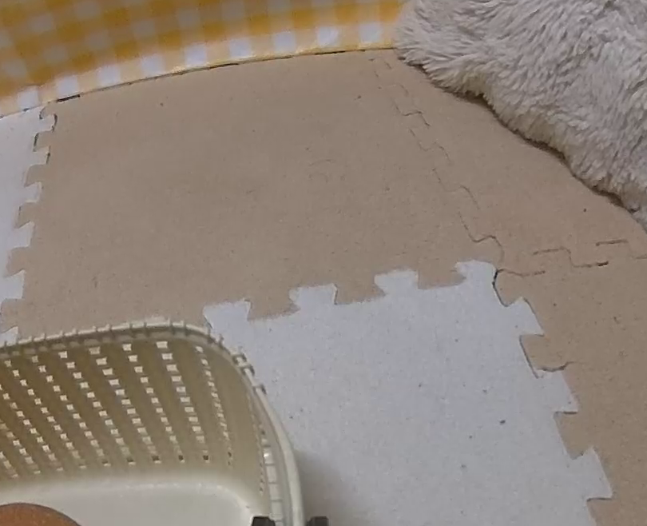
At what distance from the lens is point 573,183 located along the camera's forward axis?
38.6cm

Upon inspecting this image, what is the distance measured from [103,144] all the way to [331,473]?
1.035 ft

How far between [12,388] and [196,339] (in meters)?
0.074

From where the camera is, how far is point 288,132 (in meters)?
0.428

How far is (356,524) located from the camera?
23.4 cm

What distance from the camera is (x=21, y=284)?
1.110ft

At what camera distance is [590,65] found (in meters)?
0.333

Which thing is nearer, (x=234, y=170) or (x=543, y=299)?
(x=543, y=299)

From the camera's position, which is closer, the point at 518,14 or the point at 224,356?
the point at 224,356

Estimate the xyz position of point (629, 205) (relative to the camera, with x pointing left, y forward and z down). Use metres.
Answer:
(-0.203, 0.360, -0.047)

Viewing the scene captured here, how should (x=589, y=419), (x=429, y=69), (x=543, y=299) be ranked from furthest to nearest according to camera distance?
(x=429, y=69), (x=543, y=299), (x=589, y=419)

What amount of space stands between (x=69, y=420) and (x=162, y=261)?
0.487ft

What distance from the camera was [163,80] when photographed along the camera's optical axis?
0.498 m

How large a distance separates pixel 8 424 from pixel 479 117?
1.250 feet

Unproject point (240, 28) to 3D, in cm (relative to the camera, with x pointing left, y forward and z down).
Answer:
(6.9, 49.3, -20.9)

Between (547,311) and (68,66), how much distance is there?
429 millimetres

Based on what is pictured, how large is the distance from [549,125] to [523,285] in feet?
0.430

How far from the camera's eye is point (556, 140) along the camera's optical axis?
1.270ft

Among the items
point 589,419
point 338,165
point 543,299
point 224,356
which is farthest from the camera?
point 338,165

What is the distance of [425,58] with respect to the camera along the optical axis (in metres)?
0.466

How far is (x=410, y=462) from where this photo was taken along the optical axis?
25.4 centimetres

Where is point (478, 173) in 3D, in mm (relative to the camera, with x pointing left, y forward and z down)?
(-103, 391, -63)

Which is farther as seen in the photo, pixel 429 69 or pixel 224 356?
pixel 429 69
